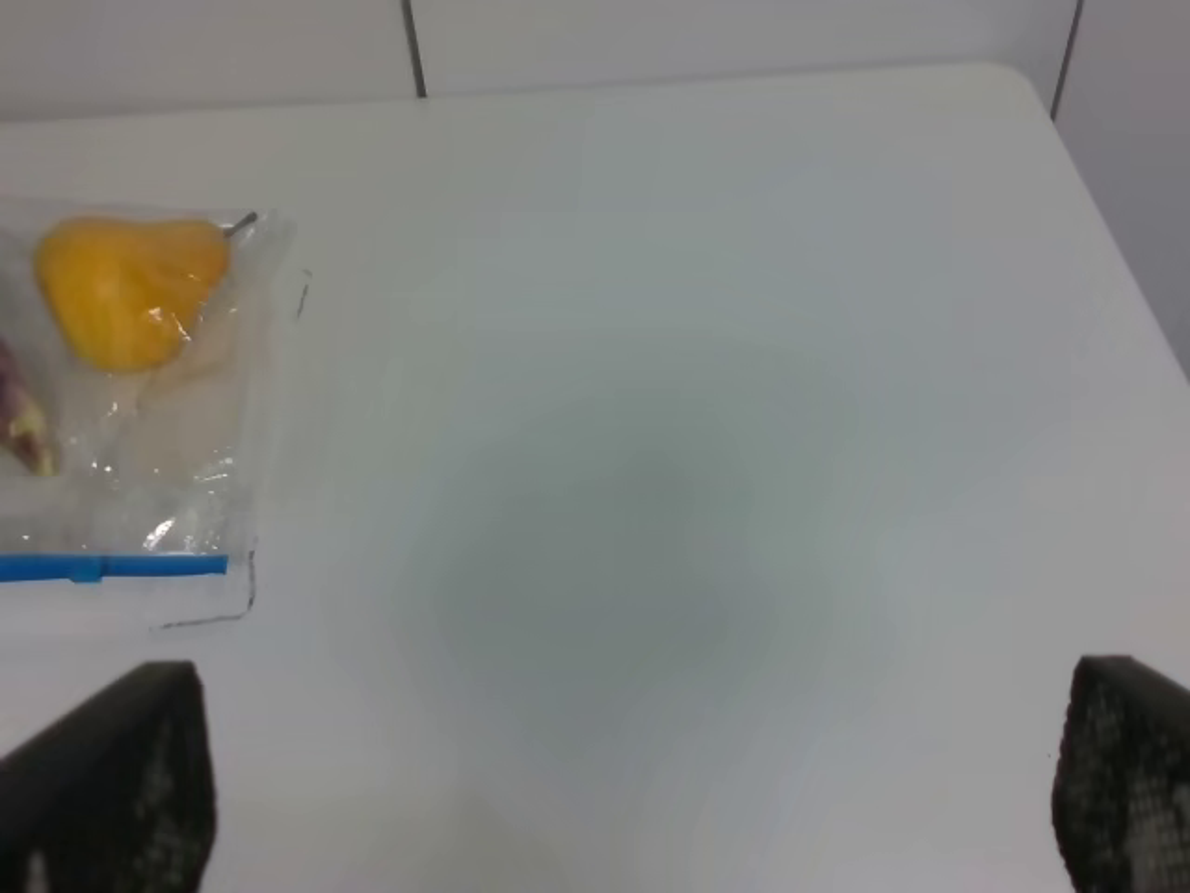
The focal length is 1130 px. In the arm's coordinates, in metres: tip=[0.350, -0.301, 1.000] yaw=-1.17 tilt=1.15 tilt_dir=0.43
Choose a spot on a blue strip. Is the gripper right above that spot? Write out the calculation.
Blue strip: pixel (19, 568)
Where the gripper would land: below the picture
Gap right in the picture: about -0.222 m
Gap up in the picture: about 0.205 m
Picture right, in the arm's axes = (cos(yaw), sin(yaw)) = (cos(-1.17), sin(-1.17)) = (0.390, -0.921)
Picture up, in the arm's axes = (-sin(yaw), cos(yaw)) = (0.921, 0.390)
Move = gap right * picture right + gap up * picture up = -0.222 * (0.390, -0.921) + 0.205 * (0.921, 0.390) = (0.102, 0.284) m
New position = tip + move = (0.350, -0.301) + (0.102, 0.284) = (0.452, -0.017) m
Length of the move = sqrt(0.102^2 + 0.284^2) = 0.302 m
Lined up (within 0.02 m)? 0.302 >= 0.02, so no
